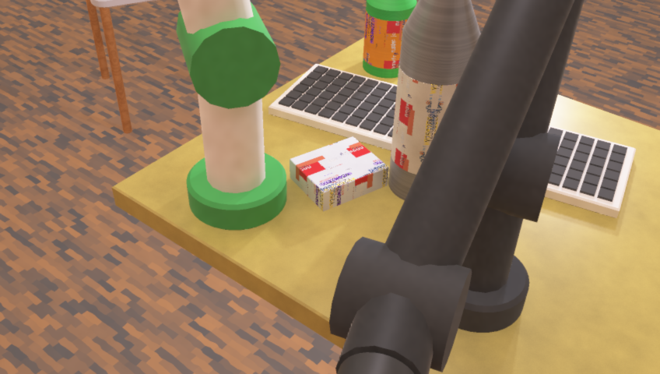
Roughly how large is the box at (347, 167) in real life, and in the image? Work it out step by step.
Actual size ≈ 9.2 cm
Opposite edges: (300, 187), (376, 156)
Size in the image = √((376 - 300)² + (187 - 156)²) = 82 px
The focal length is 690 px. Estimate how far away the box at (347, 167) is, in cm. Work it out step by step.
Distance = focal length · actual size / size in the image = 690 · 9.2 / 82 = 77.4 cm
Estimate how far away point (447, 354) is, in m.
0.462
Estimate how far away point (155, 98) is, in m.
2.419
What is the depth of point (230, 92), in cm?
62.1
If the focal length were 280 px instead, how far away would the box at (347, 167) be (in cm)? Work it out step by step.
Distance = focal length · actual size / size in the image = 280 · 9.2 / 82 = 31.4 cm
